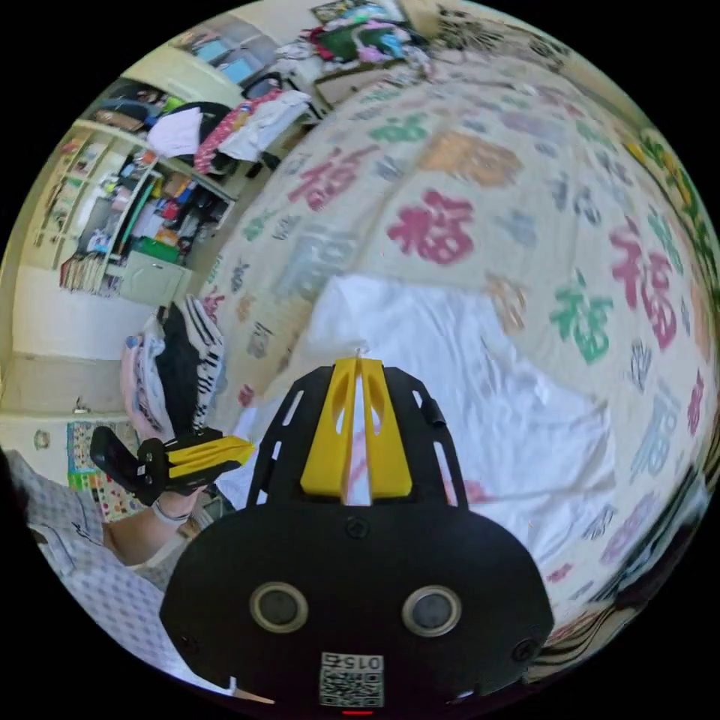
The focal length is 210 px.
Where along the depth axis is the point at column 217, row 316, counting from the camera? 0.490 m
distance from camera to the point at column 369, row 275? 0.317 m
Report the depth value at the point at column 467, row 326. 0.255 m
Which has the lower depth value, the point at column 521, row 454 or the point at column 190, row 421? the point at column 521, row 454
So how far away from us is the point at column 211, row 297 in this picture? 0.514 m
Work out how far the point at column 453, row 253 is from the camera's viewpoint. 0.266 m
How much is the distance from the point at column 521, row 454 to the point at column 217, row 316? 0.705 m
